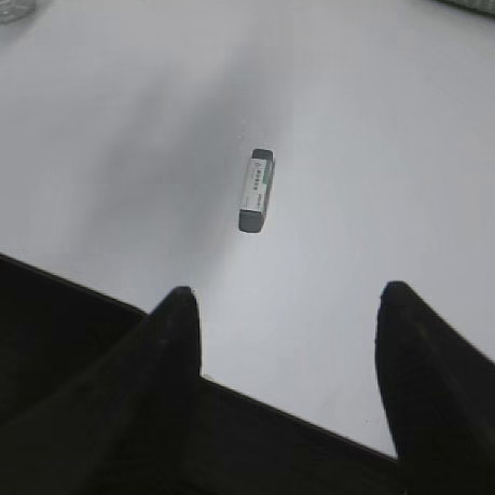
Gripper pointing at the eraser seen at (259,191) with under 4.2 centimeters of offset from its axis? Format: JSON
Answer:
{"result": false}
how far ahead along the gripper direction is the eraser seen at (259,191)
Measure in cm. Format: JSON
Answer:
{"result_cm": 23.4}
